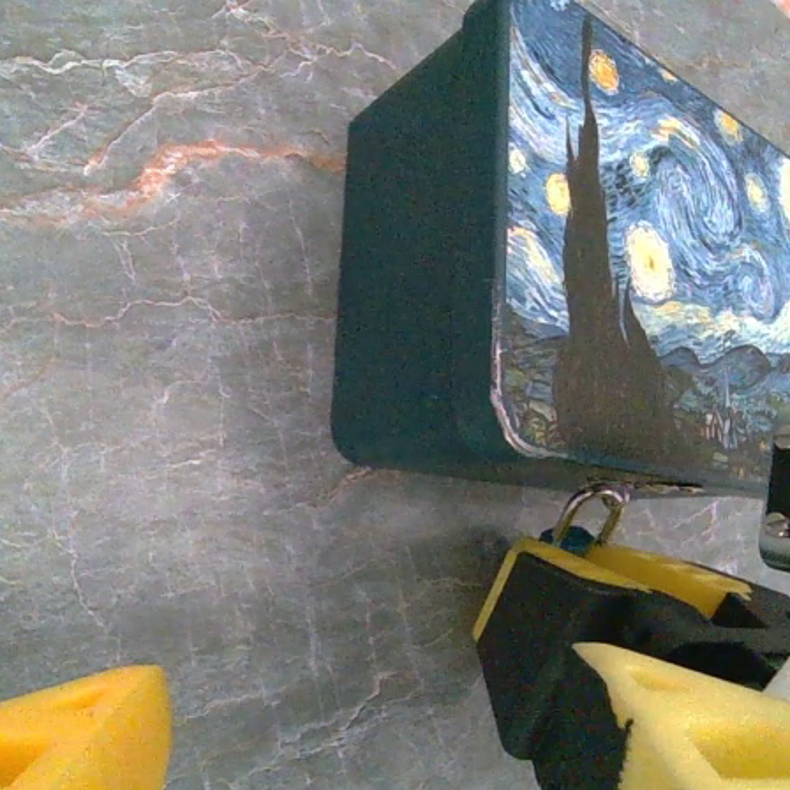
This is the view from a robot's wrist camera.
Laterally, the tin near <417, 300> lies away from the gripper tips by 14 millimeters right.
To line the gripper up with the tin near <417, 300> in its own frame, it must move 21 millimeters up.
The axial distance from the jaws to the tin near <417, 300> is 114 millimeters.
